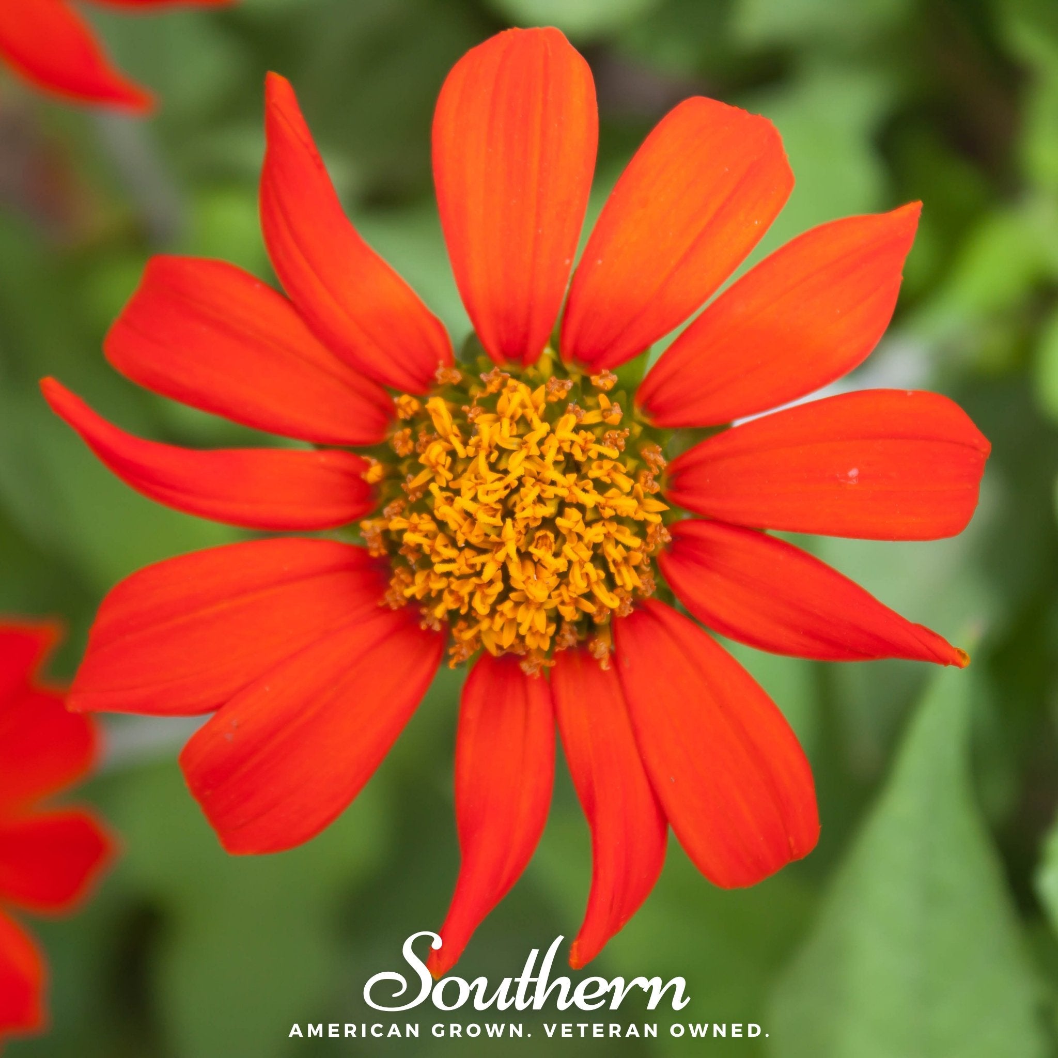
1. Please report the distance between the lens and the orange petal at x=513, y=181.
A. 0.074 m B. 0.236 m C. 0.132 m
C
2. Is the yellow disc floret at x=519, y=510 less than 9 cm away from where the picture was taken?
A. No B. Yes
A
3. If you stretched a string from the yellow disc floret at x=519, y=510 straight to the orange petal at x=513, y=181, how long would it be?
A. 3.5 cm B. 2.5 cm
B
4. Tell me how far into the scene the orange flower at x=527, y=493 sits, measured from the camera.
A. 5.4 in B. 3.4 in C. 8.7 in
A
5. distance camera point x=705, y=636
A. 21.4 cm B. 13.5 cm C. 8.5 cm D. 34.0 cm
B
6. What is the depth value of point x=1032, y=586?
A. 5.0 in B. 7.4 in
B
